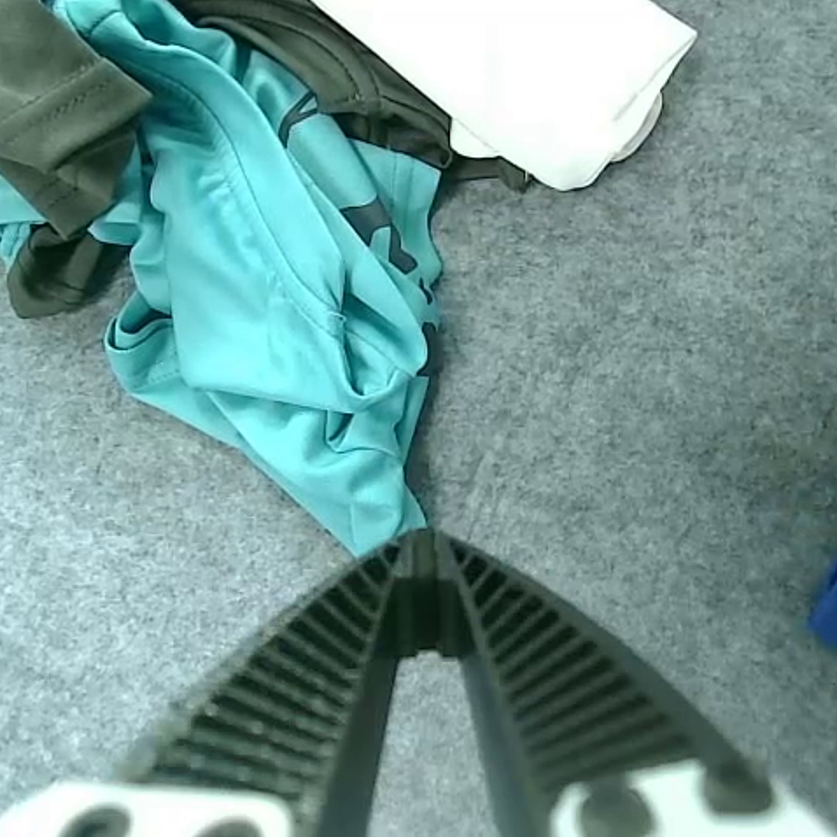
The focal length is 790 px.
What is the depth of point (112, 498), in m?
0.312
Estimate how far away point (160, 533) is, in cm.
30.9
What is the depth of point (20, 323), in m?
0.326
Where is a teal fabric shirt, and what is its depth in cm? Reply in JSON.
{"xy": [281, 312], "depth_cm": 27.7}
